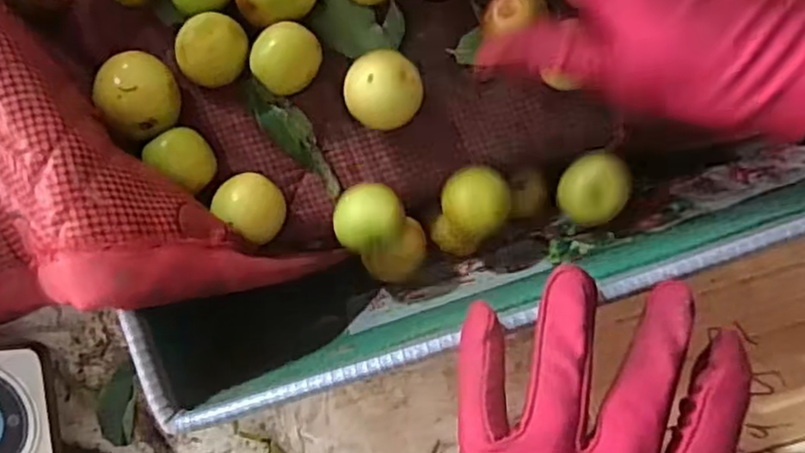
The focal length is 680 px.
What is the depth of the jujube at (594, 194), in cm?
36.7
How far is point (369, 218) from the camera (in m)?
0.33
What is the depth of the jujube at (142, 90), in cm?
33.7
